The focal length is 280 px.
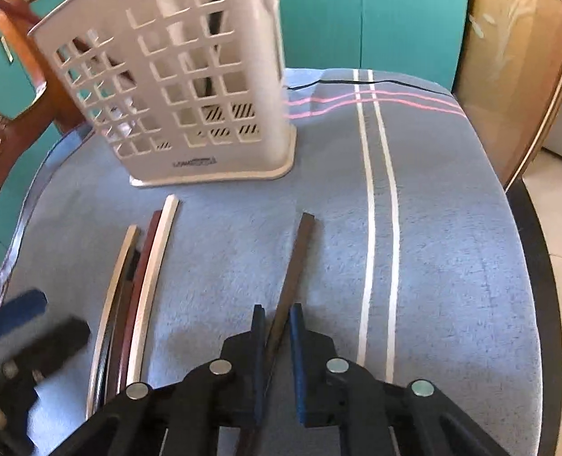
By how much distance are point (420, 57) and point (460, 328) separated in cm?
121.4

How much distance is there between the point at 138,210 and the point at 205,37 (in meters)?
0.132

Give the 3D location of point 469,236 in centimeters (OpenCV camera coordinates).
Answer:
(10.4, 0.3, 12.7)

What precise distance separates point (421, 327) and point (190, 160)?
17.3cm

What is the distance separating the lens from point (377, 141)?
17.5 cm

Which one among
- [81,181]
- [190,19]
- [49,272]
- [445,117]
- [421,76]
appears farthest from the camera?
[421,76]

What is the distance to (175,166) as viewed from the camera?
18.6 centimetres

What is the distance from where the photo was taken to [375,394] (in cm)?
6.2

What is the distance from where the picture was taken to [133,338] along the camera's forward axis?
4.95 inches

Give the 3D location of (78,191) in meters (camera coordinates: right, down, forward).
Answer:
(-0.185, -0.036, 0.202)

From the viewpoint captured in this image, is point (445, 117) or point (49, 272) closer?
point (49, 272)

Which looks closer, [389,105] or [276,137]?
[276,137]

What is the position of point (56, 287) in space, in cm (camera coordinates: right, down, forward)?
(-16.7, 4.1, 15.1)

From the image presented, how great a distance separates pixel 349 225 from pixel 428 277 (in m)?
0.052

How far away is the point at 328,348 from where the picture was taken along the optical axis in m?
0.090

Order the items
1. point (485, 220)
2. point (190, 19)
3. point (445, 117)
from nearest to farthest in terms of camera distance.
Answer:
1. point (190, 19)
2. point (485, 220)
3. point (445, 117)

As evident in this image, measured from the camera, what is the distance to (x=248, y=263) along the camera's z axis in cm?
14.7

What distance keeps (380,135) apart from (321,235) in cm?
8.9

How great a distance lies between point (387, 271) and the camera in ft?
0.427

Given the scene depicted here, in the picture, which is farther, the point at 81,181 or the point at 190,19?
the point at 81,181

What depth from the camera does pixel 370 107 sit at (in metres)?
0.194

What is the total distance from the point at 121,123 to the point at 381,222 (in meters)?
0.176

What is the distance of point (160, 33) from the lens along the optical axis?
0.101 meters
